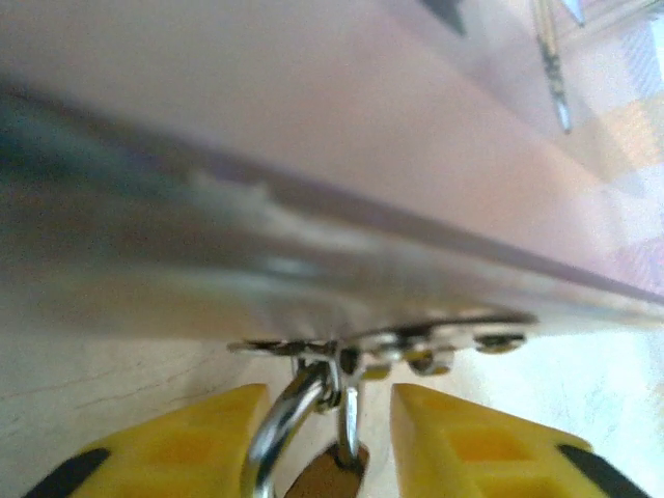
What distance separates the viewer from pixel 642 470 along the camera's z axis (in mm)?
315

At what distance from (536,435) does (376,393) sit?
7.6 cm

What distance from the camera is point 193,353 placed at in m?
0.10

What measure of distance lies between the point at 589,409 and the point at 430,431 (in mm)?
264

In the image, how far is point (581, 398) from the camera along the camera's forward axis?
26.0 cm

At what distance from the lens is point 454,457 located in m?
0.06

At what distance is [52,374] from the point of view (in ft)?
0.26

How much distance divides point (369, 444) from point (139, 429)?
0.08 meters

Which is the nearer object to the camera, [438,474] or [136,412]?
[438,474]

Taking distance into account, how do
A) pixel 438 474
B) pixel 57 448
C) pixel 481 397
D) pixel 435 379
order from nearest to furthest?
pixel 438 474 → pixel 57 448 → pixel 435 379 → pixel 481 397

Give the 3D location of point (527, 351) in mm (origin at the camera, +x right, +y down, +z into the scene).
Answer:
(110, 55, 220)

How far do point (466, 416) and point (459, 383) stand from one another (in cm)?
10.6

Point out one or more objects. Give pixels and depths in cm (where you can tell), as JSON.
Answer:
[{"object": "pink box", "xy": [415, 187]}, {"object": "tiny brass padlock", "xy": [325, 480], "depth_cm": 11.1}]

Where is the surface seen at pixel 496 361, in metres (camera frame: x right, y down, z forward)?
(0.082, 0.054, 0.195)

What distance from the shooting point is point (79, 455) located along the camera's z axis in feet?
0.20

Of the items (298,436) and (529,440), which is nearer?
(529,440)

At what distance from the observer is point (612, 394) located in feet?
1.00

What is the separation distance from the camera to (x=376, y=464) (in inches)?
5.13
